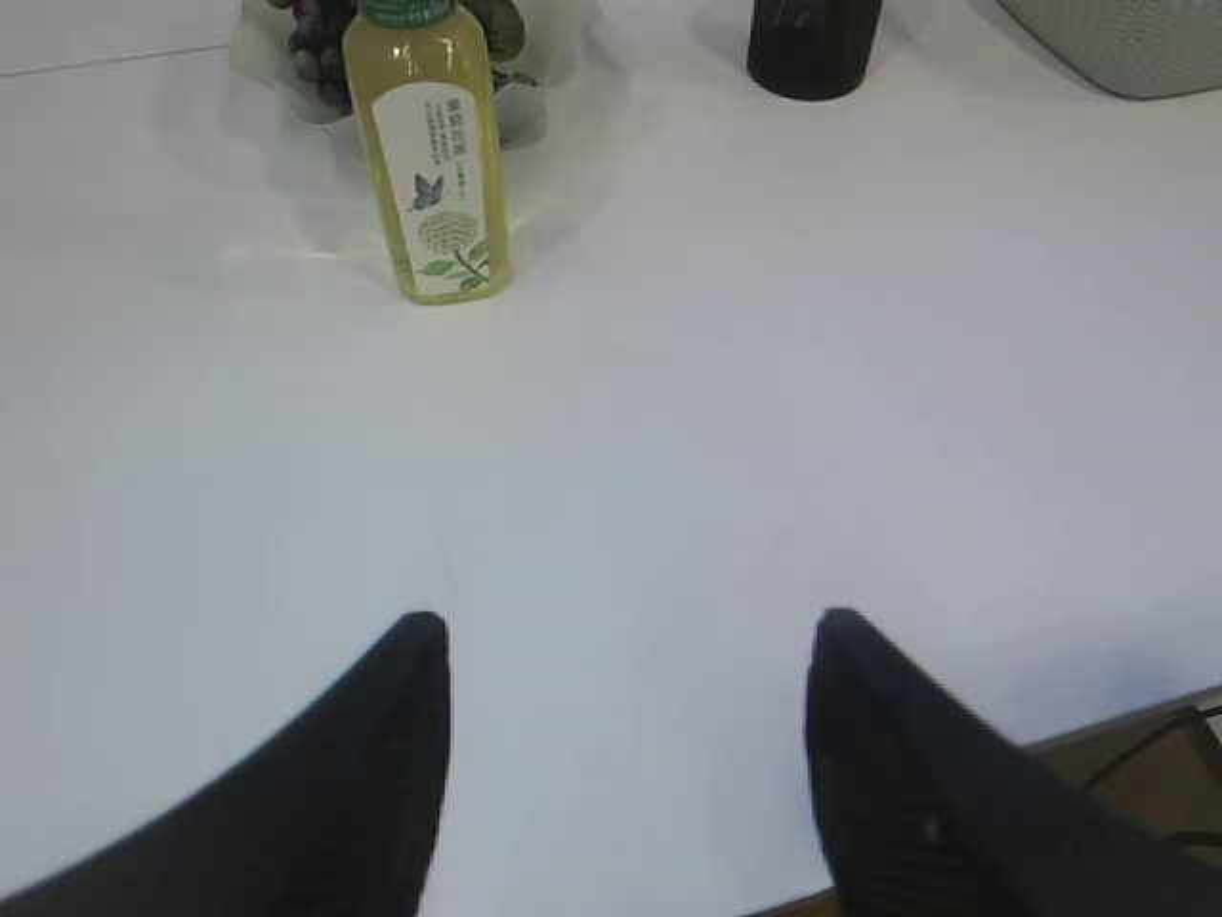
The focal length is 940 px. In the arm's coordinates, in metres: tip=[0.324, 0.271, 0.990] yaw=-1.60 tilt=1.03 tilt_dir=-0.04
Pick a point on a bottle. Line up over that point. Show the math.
Bottle: at (413, 52)
Going straight down, the gripper lands: below the picture
Offset right in the picture ≈ -0.084 m
Offset up in the picture ≈ 0.311 m
Picture right, in the arm's axes = (cos(yaw), sin(yaw)) = (cos(-1.60), sin(-1.60)) = (-0.029, -1.000)
Picture up, in the arm's axes = (-sin(yaw), cos(yaw)) = (1.000, -0.029)
Move = offset right × picture right + offset up × picture up = -0.084 × (-0.029, -1.000) + 0.311 × (1.000, -0.029) = (0.313, 0.075) m
New position = tip + move = (0.324, 0.271) + (0.313, 0.075) = (0.637, 0.346) m
Distance to move = √(0.313² + 0.075²) = 0.322 m
Lined up before moving (within 0.02 m)? 0.322 ≥ 0.02, so no
